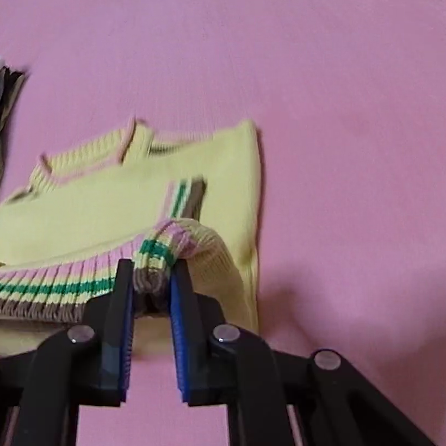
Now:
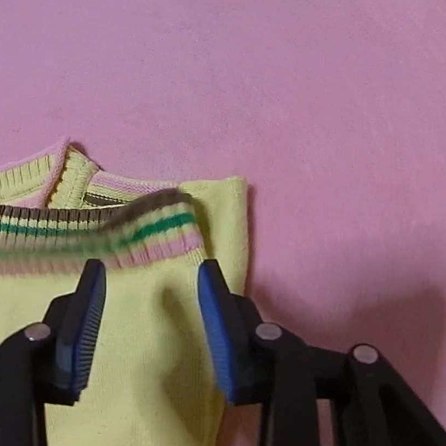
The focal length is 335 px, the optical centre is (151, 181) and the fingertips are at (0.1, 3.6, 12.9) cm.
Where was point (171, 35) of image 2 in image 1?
[199, 43]
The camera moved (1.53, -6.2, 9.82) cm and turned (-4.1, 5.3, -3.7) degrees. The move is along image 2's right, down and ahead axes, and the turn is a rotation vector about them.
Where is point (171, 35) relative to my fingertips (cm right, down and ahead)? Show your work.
In image 1: (199, 43)
Lens distortion: too large to triangulate
Estimated depth: about 24.7 cm
Right of the camera: about 1.6 cm
Down from the camera: about -11.6 cm
Offset = (right, down, depth) - fingertips = (1.6, -11.6, 24.7) - (0.1, 3.6, 12.9) = (1.5, -15.2, 11.8) cm
Would the fingertips close on that exact spot? no
